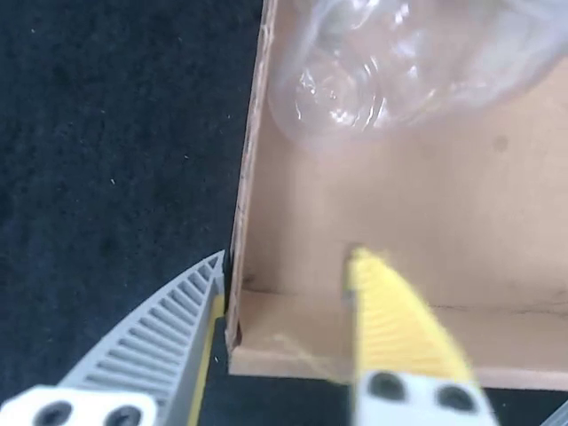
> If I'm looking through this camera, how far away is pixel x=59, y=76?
13.9 cm
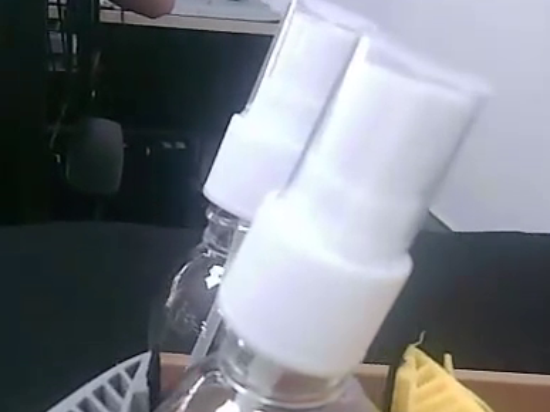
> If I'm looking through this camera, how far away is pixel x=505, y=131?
119.0 cm
